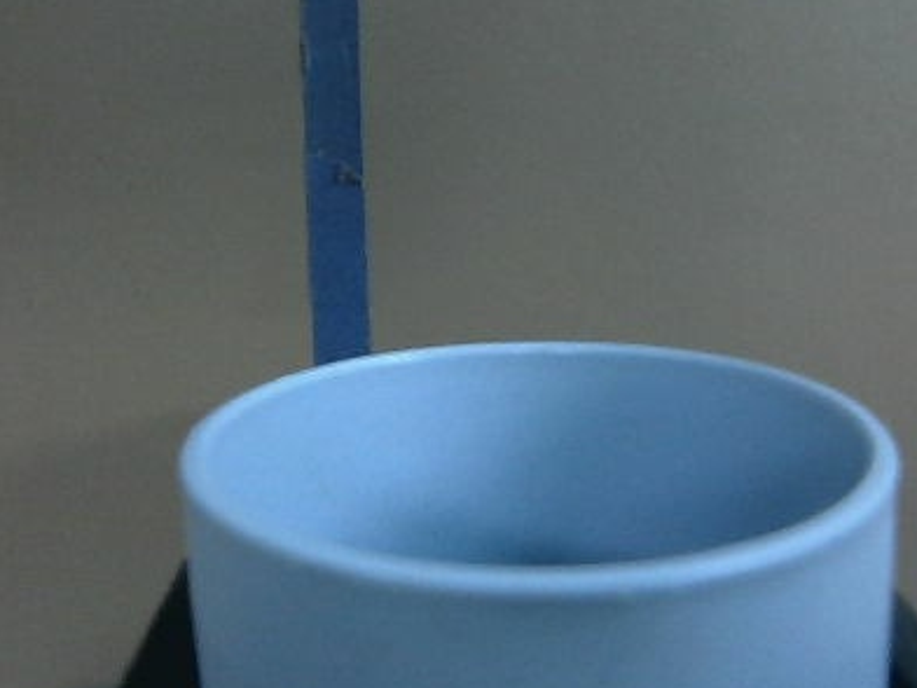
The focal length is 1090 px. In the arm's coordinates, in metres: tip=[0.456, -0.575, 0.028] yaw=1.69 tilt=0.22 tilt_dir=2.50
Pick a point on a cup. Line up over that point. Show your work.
Cup: pixel (501, 546)
Where the gripper would land: (516, 589)
Error right in the image ≈ -0.001 m
Error up in the image ≈ 0.004 m
Image right, in the arm's axes = (cos(yaw), sin(yaw)) = (cos(1.69), sin(1.69)) = (-0.119, 0.993)
Image up, in the arm's axes = (-sin(yaw), cos(yaw)) = (-0.993, -0.119)
Move = error right · image right + error up · image up = -0.001 · (-0.119, 0.993) + 0.004 · (-0.993, -0.119) = (-0.004, -0.001) m
New position = tip + move = (0.456, -0.575) + (-0.004, -0.001) = (0.452, -0.576) m
Length of the move = √((-0.004)² + (-0.001)²) = 0.004 m
Lined up already (within 0.02 m)? 0.004 < 0.02, so yes
